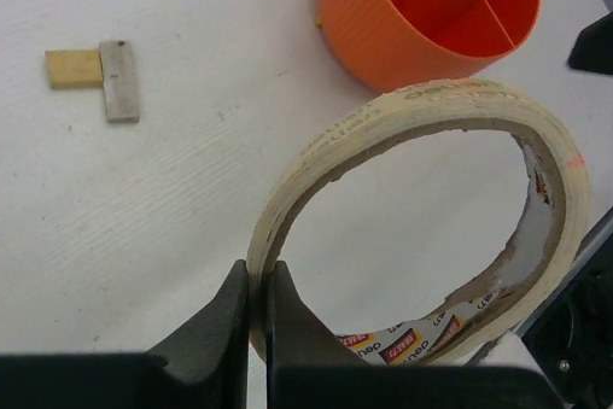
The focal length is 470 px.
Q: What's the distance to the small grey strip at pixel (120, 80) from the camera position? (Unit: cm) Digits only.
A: 30.7
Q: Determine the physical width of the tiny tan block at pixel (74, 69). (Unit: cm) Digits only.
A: 3.2
